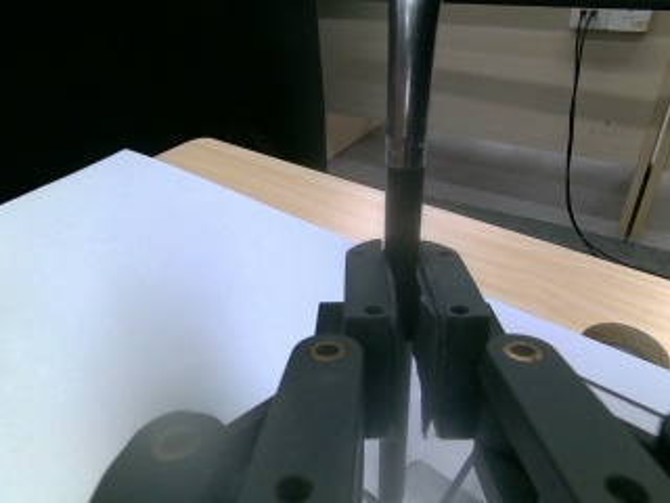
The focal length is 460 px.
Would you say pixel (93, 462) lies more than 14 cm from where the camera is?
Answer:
Yes
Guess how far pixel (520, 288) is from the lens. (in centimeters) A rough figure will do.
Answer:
Depth: 32 cm.
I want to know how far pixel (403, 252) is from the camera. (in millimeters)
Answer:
Somewhere near 94 mm.
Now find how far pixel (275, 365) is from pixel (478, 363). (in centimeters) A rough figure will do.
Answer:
About 21 cm.
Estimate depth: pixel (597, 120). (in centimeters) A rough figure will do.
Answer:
Roughly 115 cm.
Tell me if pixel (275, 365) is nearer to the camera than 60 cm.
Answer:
Yes
